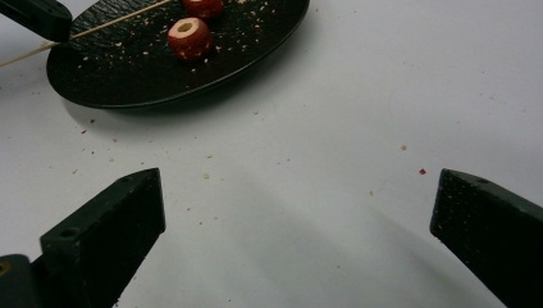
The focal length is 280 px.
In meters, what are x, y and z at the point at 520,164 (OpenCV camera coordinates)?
(0.112, 0.005, 0.124)

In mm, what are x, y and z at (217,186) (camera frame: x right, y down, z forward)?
(-28, 17, 145)

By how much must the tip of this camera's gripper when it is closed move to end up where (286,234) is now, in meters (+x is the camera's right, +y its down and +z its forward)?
(-0.002, 0.029, 0.011)

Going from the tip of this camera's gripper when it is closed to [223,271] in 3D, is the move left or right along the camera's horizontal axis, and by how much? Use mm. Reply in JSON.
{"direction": "left", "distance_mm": 29}

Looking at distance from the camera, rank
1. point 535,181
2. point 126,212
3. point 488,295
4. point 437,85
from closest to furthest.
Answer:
point 126,212 → point 488,295 → point 535,181 → point 437,85

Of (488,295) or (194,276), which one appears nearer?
(488,295)

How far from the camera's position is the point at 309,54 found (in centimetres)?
19.7

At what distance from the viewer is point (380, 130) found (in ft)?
0.485

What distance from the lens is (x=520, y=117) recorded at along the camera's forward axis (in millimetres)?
138

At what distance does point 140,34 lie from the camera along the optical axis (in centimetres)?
23.9

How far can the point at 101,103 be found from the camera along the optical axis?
166 millimetres

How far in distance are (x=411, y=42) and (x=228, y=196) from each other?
0.158m

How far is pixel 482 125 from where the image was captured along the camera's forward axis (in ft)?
0.457

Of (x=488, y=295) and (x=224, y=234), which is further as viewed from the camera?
(x=224, y=234)

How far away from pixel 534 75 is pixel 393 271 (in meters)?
0.139

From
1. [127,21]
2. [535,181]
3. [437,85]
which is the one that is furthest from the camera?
[127,21]

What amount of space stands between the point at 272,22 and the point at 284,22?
0.015 metres

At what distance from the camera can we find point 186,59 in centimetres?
19.7

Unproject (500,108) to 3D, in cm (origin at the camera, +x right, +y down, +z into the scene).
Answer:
(11.9, -2.3, 14.3)

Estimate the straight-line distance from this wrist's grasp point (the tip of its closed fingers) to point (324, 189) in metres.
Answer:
0.029

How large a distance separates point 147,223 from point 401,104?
142mm

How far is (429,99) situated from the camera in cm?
15.4

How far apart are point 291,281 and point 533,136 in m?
0.132

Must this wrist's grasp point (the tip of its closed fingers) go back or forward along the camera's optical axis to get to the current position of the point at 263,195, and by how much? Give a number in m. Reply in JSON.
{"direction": "forward", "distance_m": 0.024}

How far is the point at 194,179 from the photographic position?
0.150m
